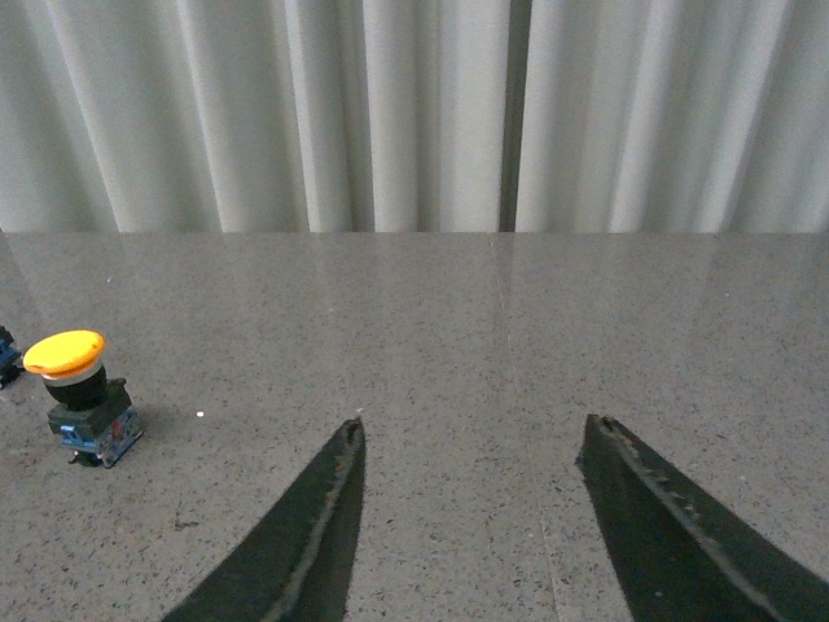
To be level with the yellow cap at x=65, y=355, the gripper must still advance 15 cm.
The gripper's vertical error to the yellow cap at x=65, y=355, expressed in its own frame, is 9 cm down.
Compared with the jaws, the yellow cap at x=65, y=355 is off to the left.
